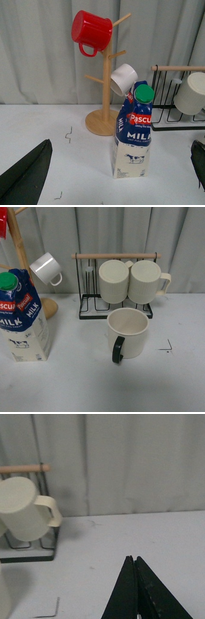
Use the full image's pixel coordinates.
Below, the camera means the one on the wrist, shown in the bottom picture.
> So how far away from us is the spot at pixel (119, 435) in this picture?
46.7cm
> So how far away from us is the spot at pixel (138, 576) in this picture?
8.4cm
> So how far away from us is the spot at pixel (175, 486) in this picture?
56.3cm
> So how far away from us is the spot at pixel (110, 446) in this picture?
48.2cm
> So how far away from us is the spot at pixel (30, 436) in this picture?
45.2cm
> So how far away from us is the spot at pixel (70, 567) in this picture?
47.0cm
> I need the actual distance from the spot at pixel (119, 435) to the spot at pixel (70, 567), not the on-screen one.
27.7cm
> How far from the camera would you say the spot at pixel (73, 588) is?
42.9cm
